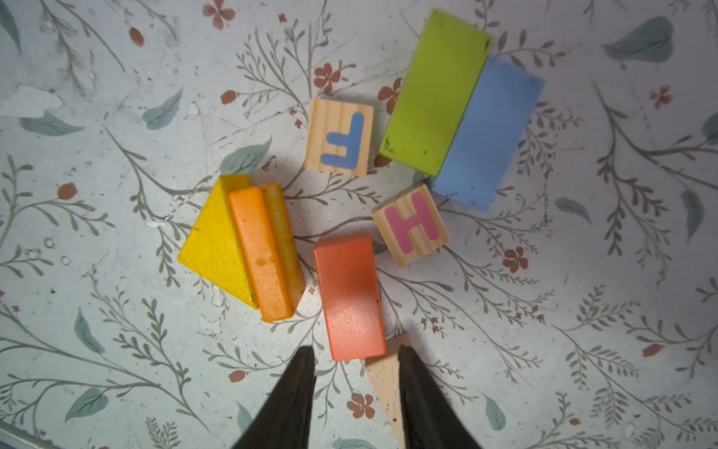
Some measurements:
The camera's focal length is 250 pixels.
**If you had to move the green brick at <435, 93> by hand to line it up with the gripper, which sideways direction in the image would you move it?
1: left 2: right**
1: left

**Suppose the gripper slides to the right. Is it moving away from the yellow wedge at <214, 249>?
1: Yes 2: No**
1: Yes

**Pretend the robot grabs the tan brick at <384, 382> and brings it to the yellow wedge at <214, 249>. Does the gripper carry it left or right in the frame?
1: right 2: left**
2: left

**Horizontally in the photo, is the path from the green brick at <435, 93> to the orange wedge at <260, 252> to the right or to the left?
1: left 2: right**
1: left

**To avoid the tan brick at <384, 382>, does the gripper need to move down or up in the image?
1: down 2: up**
2: up

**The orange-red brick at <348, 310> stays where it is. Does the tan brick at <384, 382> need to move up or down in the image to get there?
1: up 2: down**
1: up

